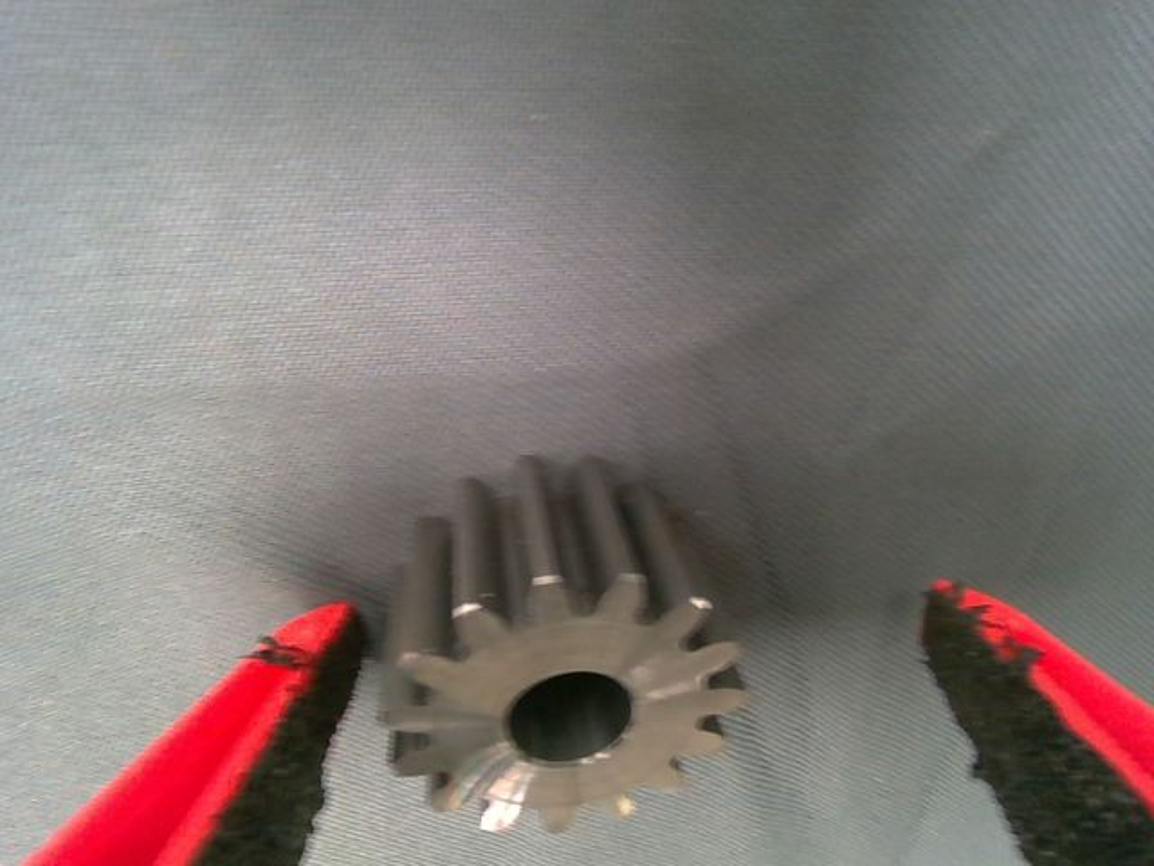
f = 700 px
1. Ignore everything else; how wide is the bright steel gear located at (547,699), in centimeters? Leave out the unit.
3.8
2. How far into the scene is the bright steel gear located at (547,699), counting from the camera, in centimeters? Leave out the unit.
8.9
